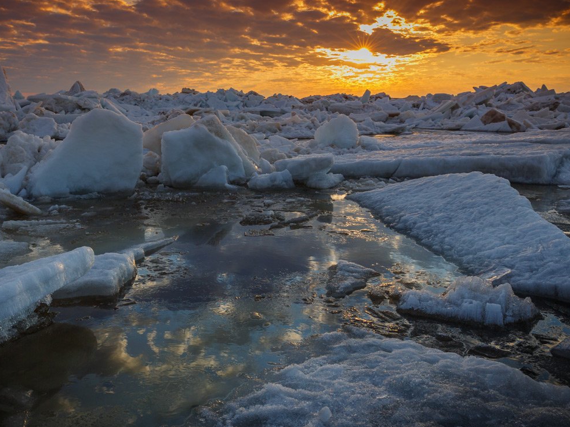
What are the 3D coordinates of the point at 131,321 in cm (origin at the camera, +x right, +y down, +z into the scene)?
(-83, 58, 235)

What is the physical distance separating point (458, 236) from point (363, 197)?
1964mm

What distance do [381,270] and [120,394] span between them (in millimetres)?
1991

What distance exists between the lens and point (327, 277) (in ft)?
10.0

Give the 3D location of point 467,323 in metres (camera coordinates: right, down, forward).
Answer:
(0.95, 0.57, 2.46)

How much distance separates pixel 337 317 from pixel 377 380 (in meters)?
0.60

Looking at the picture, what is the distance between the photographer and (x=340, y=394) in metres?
1.82

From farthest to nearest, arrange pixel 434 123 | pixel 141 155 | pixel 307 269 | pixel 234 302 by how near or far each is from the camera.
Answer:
pixel 434 123 → pixel 141 155 → pixel 307 269 → pixel 234 302

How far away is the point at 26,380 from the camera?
181 centimetres

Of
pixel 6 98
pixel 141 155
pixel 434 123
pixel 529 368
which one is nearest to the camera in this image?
pixel 529 368

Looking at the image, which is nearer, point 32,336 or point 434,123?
point 32,336

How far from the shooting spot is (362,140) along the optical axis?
10.7 m

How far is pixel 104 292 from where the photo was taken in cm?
260

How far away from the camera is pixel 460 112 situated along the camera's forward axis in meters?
20.8

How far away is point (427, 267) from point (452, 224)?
0.91 meters

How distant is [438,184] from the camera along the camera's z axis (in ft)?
16.7

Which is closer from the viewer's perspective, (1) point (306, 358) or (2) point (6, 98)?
(1) point (306, 358)

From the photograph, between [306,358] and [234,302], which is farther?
[234,302]

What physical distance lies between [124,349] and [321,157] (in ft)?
15.3

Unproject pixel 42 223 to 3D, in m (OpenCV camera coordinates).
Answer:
(-2.43, 0.10, 4.23)

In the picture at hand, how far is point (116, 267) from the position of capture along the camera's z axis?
2.74m

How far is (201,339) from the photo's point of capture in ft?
7.24

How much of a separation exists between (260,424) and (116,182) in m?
4.72
